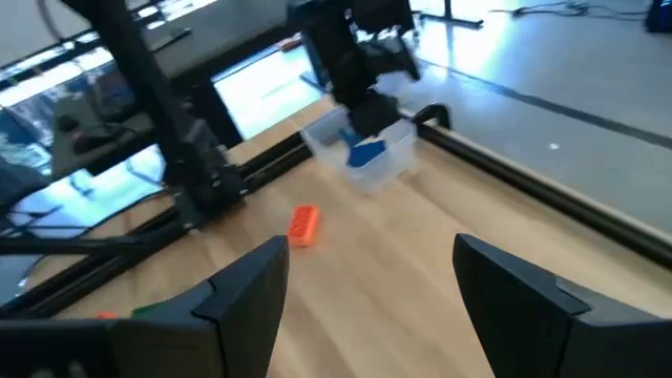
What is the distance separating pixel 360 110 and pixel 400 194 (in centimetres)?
15.0

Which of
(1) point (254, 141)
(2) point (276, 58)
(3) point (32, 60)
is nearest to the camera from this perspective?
(1) point (254, 141)

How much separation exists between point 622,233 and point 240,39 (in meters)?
0.889

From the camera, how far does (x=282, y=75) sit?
314.4cm

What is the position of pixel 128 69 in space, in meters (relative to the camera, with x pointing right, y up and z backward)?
(-0.279, 0.156, -0.439)

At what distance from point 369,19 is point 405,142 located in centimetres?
19.2

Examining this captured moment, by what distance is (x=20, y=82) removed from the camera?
245.8cm

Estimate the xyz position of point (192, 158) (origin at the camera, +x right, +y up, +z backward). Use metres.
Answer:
(-0.236, 0.050, -0.534)

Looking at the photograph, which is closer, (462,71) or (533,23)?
(462,71)

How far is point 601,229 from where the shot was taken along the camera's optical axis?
1.316 feet

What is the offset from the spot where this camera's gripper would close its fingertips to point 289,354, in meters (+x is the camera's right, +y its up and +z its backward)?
(-0.073, -0.175, -0.290)

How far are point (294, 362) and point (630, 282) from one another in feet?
1.228

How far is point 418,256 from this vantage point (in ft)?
1.471

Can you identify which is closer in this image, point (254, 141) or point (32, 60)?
point (254, 141)

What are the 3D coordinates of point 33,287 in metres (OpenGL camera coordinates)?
(-0.545, -0.171, -0.593)

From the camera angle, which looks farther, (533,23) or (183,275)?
(533,23)

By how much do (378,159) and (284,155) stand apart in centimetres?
23.5

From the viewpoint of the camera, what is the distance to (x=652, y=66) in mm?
1958

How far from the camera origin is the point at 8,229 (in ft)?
5.084

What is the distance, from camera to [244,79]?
3347 mm

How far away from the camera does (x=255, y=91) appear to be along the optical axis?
9.936 ft

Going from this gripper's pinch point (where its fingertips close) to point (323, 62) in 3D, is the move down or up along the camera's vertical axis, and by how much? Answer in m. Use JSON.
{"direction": "up", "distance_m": 0.188}

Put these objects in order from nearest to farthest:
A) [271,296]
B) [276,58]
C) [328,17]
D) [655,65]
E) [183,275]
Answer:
[271,296]
[328,17]
[183,275]
[655,65]
[276,58]

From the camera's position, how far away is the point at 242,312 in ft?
0.225

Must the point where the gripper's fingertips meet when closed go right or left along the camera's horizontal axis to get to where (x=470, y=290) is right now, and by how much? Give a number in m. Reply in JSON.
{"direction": "right", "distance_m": 0.025}

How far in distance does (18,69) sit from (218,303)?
11.068 feet

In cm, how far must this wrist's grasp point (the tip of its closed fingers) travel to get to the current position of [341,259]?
37.8
